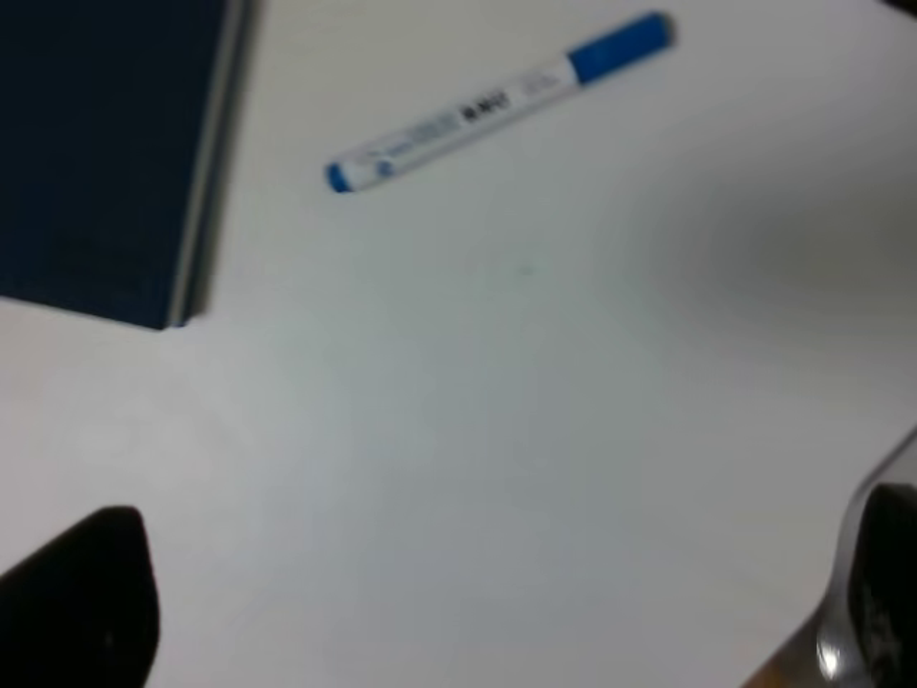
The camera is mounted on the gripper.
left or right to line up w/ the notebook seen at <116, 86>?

Left, no doubt.

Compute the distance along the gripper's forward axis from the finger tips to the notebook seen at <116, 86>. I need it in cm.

The notebook seen at <116, 86> is 26.8 centimeters ahead.

